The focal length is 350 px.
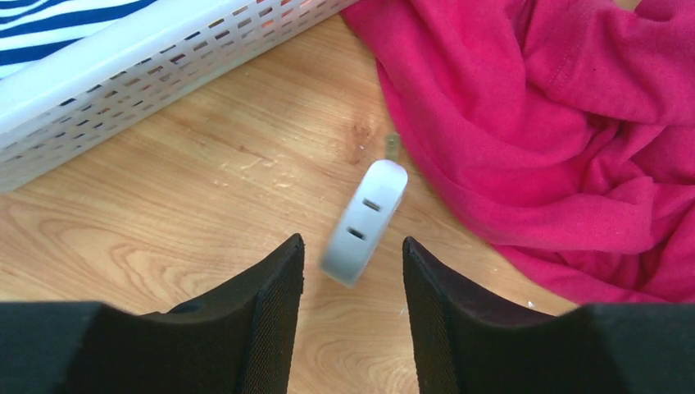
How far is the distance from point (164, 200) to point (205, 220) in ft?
0.087

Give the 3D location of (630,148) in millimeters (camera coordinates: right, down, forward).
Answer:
(140, -27, 177)

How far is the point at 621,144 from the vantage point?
0.181 m

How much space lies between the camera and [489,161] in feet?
0.560

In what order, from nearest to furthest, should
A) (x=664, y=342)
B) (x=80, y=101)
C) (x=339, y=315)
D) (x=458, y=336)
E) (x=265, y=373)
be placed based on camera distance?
(x=664, y=342) → (x=458, y=336) → (x=265, y=373) → (x=80, y=101) → (x=339, y=315)

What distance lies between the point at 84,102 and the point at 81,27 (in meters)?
0.049

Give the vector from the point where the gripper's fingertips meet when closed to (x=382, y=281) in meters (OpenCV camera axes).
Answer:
(0.017, 0.027, 0.053)

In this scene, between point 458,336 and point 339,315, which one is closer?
point 458,336

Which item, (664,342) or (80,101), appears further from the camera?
(80,101)

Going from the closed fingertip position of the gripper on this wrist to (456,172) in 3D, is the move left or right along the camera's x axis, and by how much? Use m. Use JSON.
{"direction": "right", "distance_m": 0.050}

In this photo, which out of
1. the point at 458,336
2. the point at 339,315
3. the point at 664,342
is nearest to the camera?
the point at 664,342

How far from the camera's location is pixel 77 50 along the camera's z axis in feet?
0.345

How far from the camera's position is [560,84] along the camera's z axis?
0.182 m

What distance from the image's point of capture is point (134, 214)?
20.0 centimetres

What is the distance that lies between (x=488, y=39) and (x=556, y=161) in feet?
0.237

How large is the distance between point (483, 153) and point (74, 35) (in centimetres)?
19.4

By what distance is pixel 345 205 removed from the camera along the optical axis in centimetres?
20.6

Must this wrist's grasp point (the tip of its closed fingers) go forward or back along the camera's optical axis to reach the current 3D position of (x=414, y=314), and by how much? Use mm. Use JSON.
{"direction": "back", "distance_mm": 31}

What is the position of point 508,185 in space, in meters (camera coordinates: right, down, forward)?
(0.080, -0.008, 0.183)

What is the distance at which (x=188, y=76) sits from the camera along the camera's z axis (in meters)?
0.174

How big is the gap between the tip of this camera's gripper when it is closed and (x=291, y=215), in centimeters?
6.6

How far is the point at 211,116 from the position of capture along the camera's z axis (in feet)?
0.684

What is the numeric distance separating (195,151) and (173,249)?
0.189ft

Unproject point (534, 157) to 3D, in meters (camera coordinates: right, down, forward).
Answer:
(0.091, -0.022, 0.176)

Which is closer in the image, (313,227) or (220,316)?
(220,316)

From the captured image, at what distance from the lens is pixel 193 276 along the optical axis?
198mm

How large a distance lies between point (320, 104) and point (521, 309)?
0.548ft
